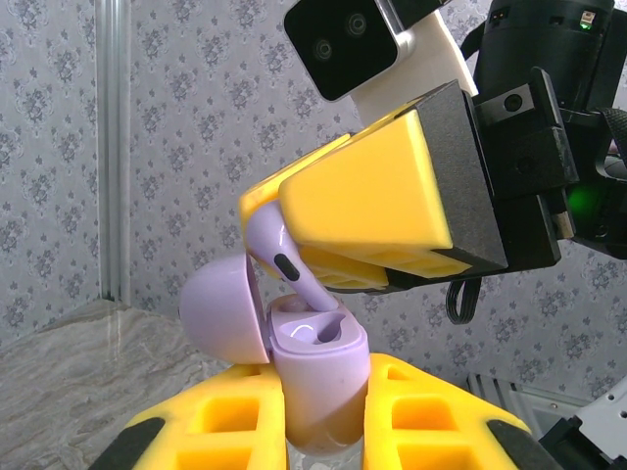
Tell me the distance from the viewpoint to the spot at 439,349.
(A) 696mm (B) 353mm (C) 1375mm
A
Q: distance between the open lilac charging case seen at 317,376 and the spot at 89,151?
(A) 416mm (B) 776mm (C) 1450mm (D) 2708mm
B
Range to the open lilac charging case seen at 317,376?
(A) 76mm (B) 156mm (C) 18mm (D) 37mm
A
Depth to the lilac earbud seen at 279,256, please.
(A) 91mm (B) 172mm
A
